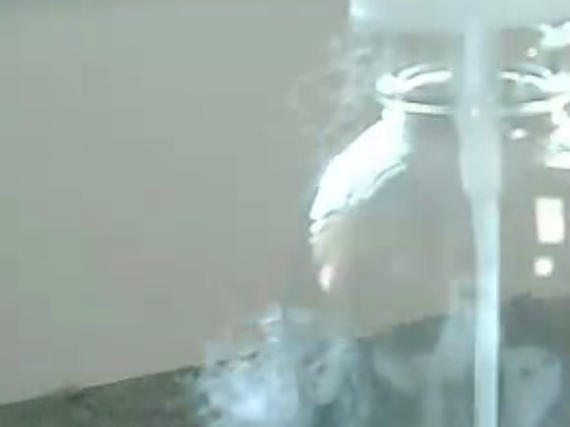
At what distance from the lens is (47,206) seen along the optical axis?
0.45m

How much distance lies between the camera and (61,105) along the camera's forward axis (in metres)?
0.43

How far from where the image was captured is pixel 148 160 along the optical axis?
44.8 centimetres

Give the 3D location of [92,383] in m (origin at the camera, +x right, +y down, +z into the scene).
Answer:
(-0.101, 0.090, 0.476)

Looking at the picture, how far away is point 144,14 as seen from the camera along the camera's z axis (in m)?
0.43

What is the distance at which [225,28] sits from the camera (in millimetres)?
436

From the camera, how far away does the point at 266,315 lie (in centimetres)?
48.2

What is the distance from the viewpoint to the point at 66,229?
45.2 centimetres

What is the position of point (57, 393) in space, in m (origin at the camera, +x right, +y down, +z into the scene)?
(-0.118, 0.094, 0.474)

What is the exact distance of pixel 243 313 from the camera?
480 millimetres

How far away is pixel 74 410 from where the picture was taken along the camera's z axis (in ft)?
1.52

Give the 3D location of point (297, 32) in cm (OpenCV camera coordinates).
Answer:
(0.7, -9.0, 44.2)

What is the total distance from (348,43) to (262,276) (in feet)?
0.43

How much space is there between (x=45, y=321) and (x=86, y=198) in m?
0.07
